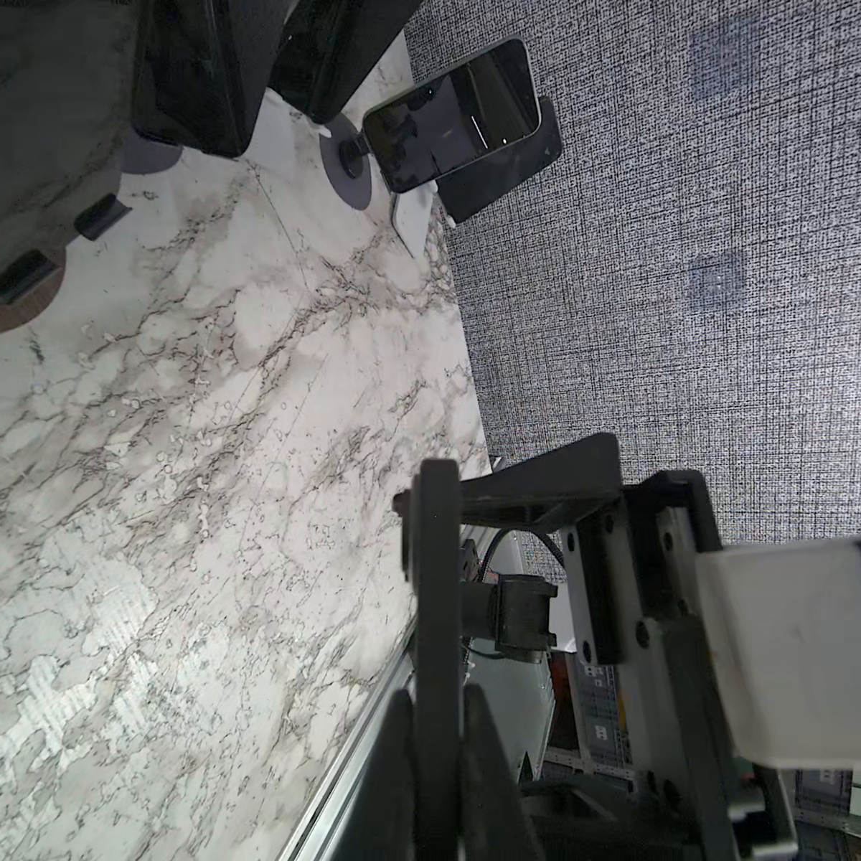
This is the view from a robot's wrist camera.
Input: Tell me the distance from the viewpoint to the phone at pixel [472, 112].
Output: About 407mm.
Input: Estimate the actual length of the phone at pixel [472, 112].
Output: About 143mm.
